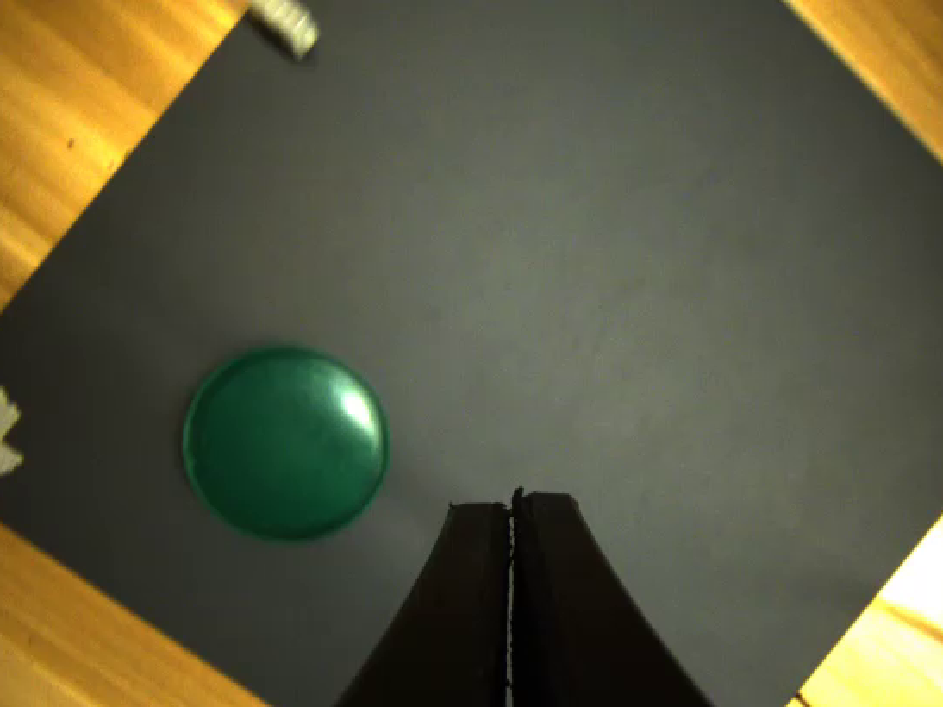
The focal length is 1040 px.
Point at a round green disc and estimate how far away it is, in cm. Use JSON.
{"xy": [285, 442], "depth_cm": 40.3}
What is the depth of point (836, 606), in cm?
43.3
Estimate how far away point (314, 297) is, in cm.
40.4
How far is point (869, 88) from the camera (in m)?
0.414
